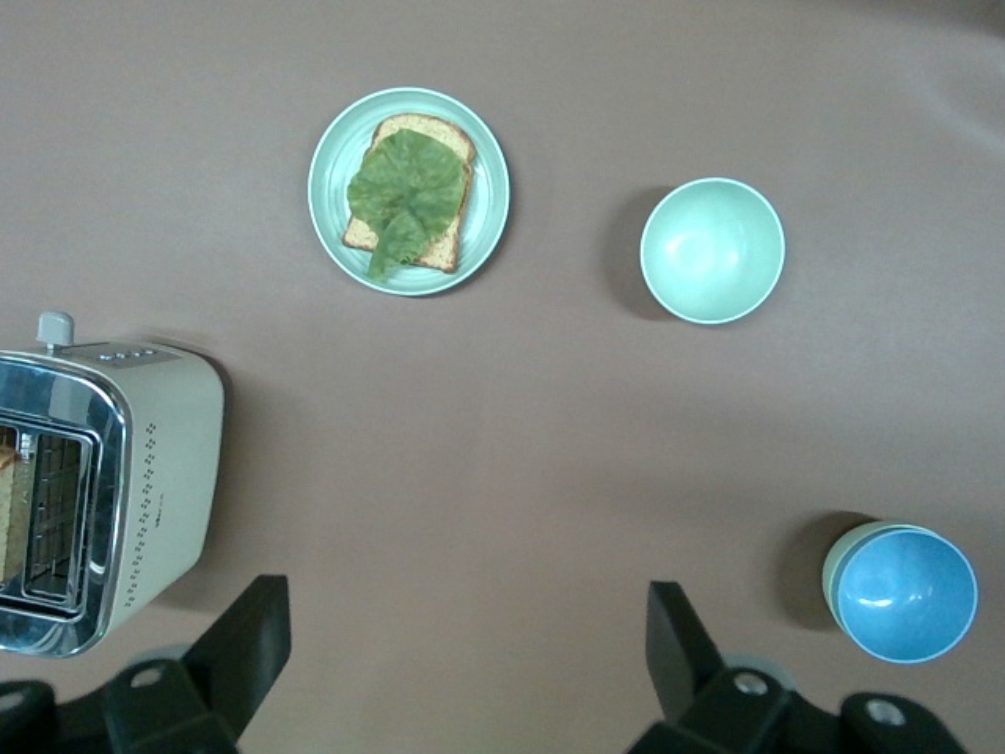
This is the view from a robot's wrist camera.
1. Suppose the mint-green bowl at (713, 236) gets nudged to the right in the picture; would it end up more centred?
(A) no
(B) yes
A
2. Suppose the robot wants the mint-green bowl at (713, 236) dead centre in its view. Should it rotate the camera right or left?
(A) right
(B) left
A
